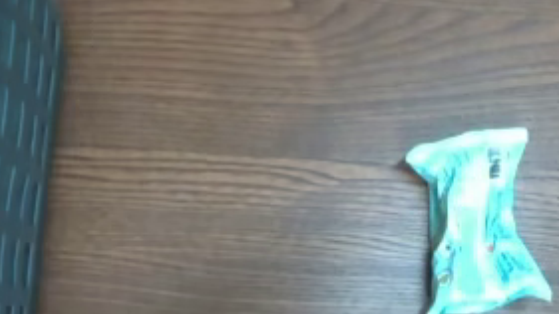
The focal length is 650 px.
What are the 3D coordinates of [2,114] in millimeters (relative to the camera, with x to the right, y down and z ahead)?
(-141, -22, 372)

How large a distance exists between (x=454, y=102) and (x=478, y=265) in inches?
4.84

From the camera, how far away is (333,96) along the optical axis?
466 millimetres

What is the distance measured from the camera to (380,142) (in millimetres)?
455

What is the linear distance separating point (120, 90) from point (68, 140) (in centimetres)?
4.8

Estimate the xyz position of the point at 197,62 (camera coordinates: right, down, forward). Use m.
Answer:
(-0.055, -0.066, 0.480)

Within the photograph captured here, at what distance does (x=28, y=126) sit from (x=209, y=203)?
0.118m

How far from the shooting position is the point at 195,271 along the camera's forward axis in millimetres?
444

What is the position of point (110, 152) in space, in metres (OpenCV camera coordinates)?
(-0.112, -0.003, 0.469)

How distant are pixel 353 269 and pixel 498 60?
0.188 m

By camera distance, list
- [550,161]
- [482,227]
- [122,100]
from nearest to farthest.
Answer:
[482,227] → [550,161] → [122,100]

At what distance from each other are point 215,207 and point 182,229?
0.026m

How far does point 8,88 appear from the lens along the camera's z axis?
0.380 meters

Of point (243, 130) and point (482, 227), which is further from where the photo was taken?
point (243, 130)

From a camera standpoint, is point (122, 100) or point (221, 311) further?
point (122, 100)

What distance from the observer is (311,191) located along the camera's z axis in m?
0.450

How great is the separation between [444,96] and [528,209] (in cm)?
10.2

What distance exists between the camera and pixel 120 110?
0.476 m

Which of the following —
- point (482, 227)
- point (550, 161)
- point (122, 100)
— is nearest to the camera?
point (482, 227)

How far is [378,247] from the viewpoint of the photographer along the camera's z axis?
43.7 centimetres

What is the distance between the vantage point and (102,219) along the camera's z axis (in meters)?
0.457

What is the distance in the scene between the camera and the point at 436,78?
464mm

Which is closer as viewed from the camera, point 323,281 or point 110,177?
point 323,281
